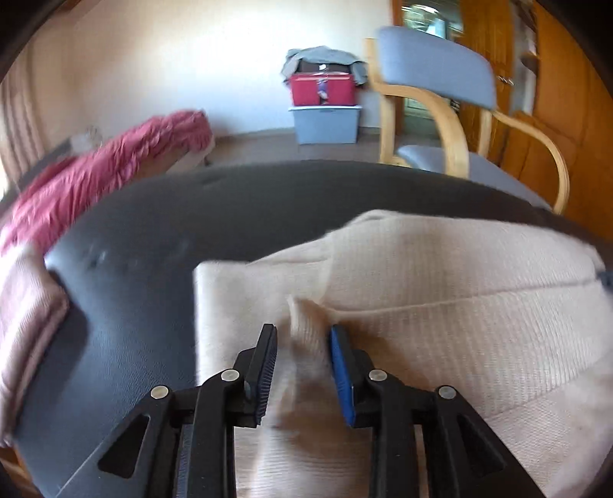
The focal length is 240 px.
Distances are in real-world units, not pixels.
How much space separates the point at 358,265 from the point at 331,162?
21.7 cm

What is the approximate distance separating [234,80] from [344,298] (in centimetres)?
237.4

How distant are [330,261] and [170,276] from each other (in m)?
0.139

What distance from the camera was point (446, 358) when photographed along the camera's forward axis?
105 millimetres

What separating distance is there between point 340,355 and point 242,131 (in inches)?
96.87

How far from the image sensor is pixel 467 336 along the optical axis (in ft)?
0.361

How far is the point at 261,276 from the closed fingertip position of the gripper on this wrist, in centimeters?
4.6

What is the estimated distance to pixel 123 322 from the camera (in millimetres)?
155

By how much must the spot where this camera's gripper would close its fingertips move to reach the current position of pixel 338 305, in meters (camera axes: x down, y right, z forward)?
(-0.013, 0.021, 0.003)

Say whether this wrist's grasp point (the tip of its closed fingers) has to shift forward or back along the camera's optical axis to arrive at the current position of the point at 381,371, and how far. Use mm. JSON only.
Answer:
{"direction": "back", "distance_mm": 53}

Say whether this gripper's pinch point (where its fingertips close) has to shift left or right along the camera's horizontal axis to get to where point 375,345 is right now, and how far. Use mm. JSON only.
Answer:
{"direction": "right", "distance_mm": 39}

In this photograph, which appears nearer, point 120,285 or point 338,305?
point 338,305

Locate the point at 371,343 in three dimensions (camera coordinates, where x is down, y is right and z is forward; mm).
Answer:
(41, 37, 118)

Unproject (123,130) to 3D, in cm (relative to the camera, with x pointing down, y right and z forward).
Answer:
(-160.2, -208.9, 180.8)

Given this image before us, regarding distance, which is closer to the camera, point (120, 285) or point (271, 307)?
point (271, 307)

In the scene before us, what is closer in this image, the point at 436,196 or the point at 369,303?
the point at 369,303

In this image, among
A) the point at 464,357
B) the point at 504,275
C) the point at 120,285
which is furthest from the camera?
the point at 120,285

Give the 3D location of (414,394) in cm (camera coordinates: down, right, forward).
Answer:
(4.6, 4.0, 6.9)

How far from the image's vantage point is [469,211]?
218 mm

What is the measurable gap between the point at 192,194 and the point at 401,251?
0.888ft

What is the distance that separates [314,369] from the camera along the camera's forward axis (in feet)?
0.351

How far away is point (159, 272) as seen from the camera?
19.1 centimetres

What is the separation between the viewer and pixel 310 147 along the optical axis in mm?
1720

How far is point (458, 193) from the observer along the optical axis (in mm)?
245

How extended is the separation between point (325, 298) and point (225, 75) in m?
2.399

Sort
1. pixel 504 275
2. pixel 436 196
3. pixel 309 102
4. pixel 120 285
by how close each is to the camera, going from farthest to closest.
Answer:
pixel 309 102
pixel 436 196
pixel 120 285
pixel 504 275

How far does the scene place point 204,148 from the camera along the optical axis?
141.9 cm
